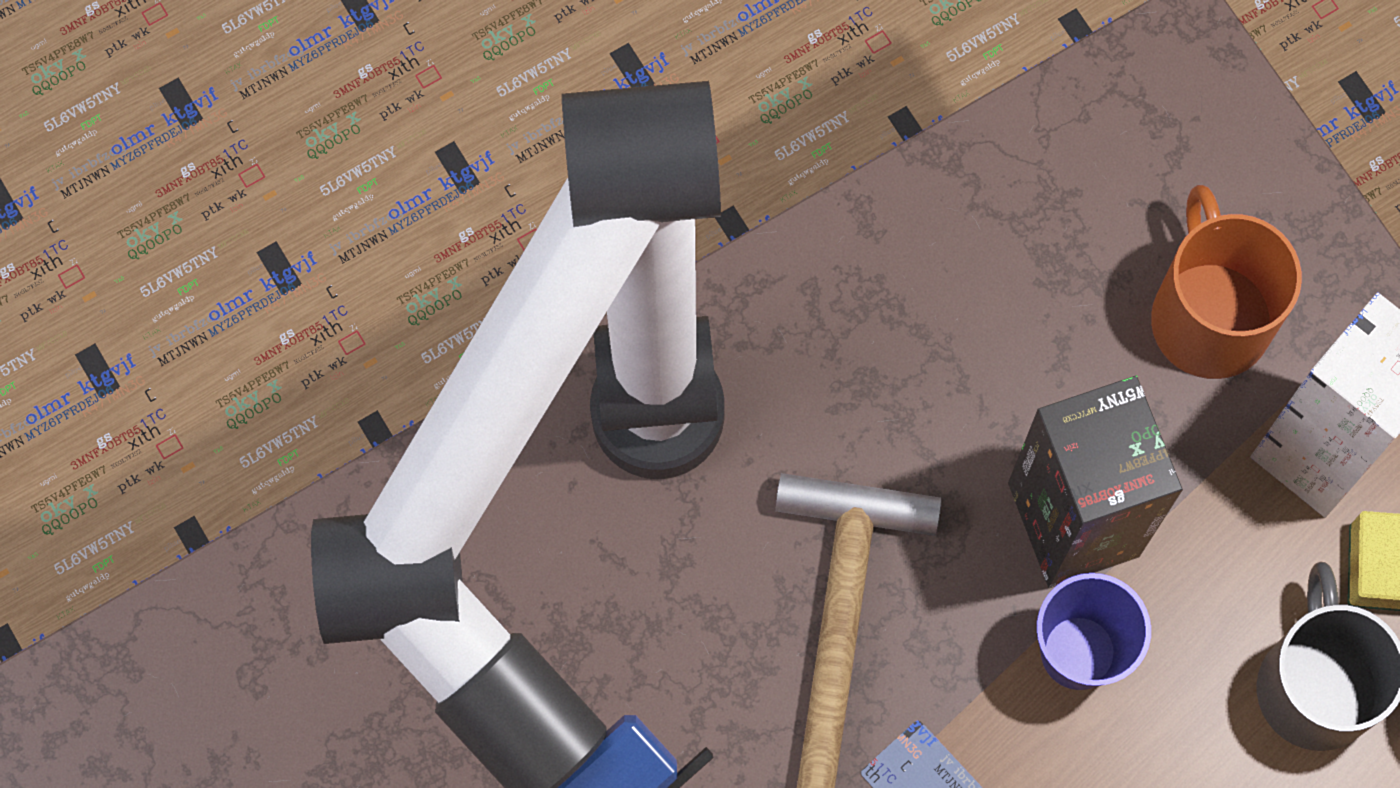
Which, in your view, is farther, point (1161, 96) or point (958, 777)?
point (1161, 96)

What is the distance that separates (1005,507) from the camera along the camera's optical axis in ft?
6.660

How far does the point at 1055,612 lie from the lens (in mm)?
1970

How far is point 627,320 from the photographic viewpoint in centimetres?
173.5

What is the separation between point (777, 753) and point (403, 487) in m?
0.492

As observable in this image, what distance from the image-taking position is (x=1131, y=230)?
2.083 m

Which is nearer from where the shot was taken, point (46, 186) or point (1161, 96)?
point (1161, 96)

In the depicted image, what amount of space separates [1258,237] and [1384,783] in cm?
37.5

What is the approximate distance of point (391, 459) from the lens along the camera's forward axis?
6.695ft

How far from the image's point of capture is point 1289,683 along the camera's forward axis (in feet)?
6.535

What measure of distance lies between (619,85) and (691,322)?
1.135 meters

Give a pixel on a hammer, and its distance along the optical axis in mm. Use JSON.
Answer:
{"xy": [844, 597], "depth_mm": 1987}

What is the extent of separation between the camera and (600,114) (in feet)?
4.887

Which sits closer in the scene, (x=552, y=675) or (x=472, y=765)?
(x=552, y=675)

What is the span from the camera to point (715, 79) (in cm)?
288.9

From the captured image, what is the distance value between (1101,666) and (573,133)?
0.686 m

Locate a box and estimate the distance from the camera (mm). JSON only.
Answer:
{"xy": [1093, 481], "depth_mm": 1833}

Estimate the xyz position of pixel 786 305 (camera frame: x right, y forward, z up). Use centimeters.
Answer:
(6.0, 206.9, 6.2)

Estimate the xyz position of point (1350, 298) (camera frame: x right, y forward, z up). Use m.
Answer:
(0.455, 2.069, 0.067)
